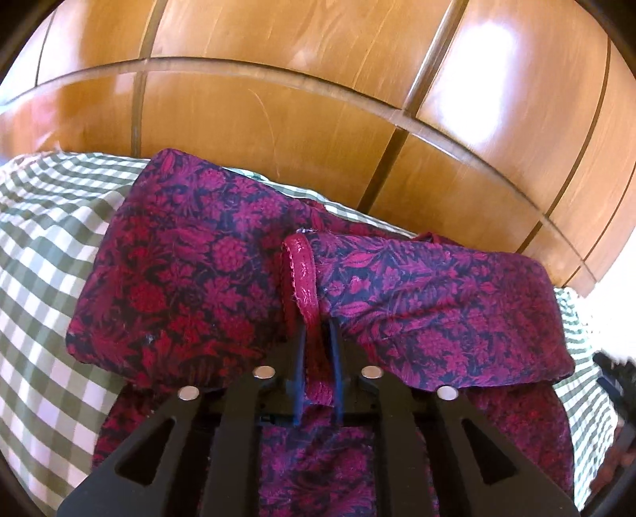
Operator: Tell me which of point (175, 110) and point (472, 263) is more distant from the lens.
Robot: point (175, 110)
Operator: I wonder if point (145, 362) is further away from the camera than point (260, 347). True or false?
Robot: false
Operator: depth of point (474, 218)
Answer in cm.
Robot: 37.1
Operator: What's the range from the camera to point (129, 402) in cm?
Robot: 7.4
Operator: the camera and point (240, 288) less than 16 centimeters apart? True or false?
Robot: true
